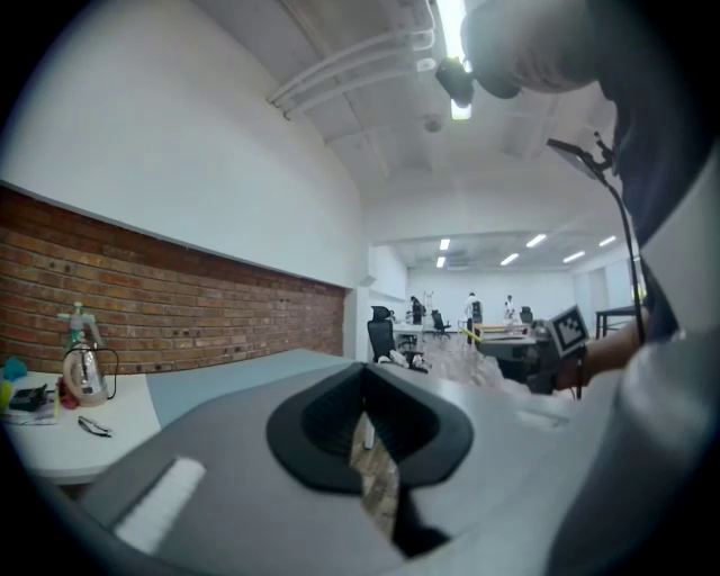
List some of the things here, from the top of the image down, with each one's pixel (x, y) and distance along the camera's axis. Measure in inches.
- black office chair: [379, 327]; 74.8 in
- black office chair: [440, 329]; 219.4 in
- black office chair: [406, 340]; 158.2 in

